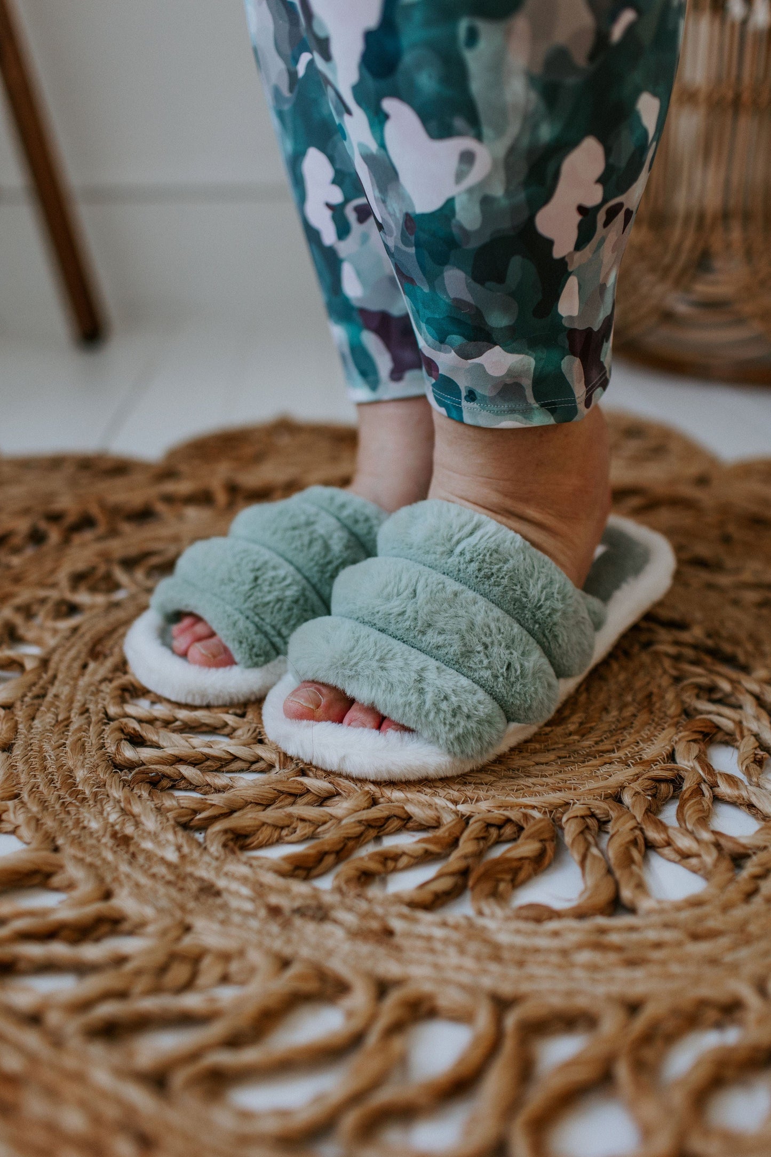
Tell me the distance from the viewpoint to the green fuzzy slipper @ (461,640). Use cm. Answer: 60.2 centimeters or so.
